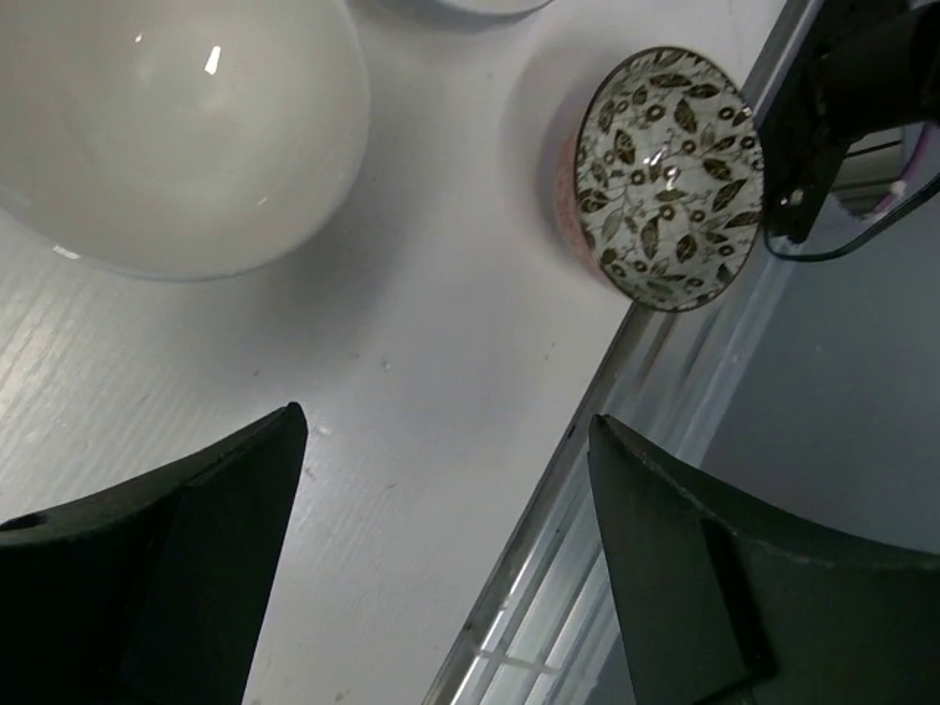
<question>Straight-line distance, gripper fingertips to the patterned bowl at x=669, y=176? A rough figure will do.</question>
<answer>Looks like 226 millimeters.</answer>
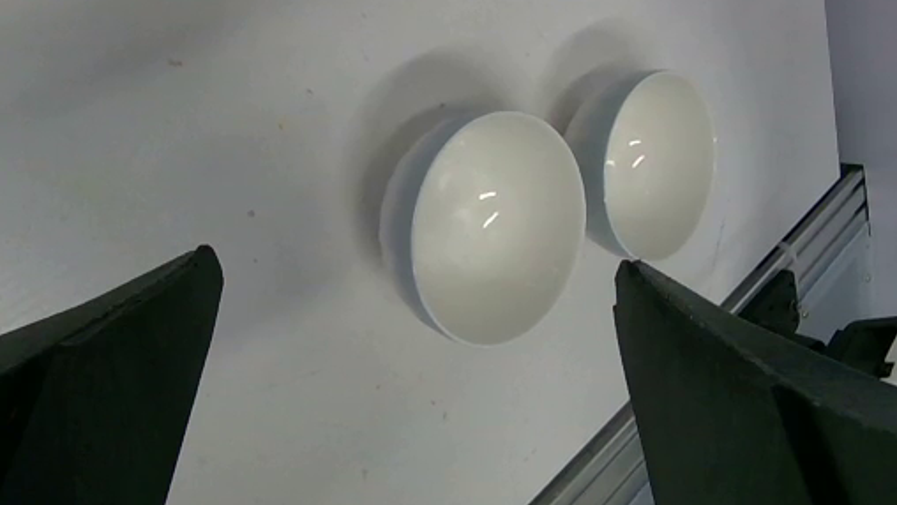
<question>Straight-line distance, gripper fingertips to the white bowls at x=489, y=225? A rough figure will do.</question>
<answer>Looks like 245 millimeters.</answer>
